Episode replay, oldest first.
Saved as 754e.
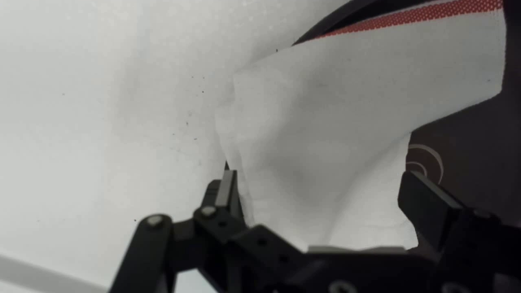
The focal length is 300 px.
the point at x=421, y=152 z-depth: 24.9 cm
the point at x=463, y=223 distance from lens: 10.7 cm
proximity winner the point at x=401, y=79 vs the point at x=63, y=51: the point at x=401, y=79
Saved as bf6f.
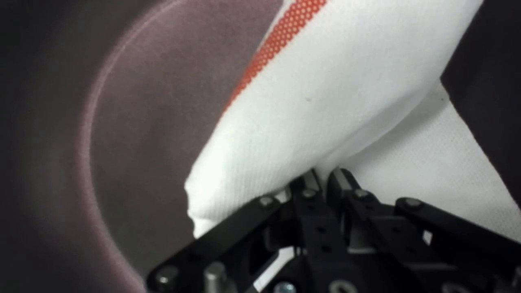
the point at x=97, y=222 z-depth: 20.9 cm
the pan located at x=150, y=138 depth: 19.2 cm
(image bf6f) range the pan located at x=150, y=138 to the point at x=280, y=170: 10.0 cm
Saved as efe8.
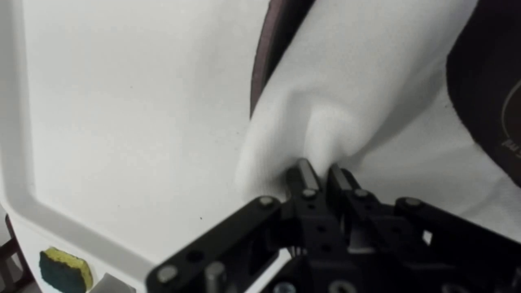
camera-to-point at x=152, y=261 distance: 32.7 cm
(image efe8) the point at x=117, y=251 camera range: 32.8 cm
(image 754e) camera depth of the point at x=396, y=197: 24.7 cm
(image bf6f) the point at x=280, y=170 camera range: 13.4 cm
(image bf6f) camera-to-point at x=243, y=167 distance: 13.3 cm
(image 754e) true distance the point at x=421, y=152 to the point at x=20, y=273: 39.6 cm
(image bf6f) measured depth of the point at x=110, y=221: 21.0 cm
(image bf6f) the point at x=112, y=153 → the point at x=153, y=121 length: 3.8 cm
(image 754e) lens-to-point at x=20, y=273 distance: 29.8 cm
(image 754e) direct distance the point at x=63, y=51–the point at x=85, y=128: 6.4 cm
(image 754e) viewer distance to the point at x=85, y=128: 26.2 cm
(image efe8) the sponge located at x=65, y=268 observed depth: 37.4 cm
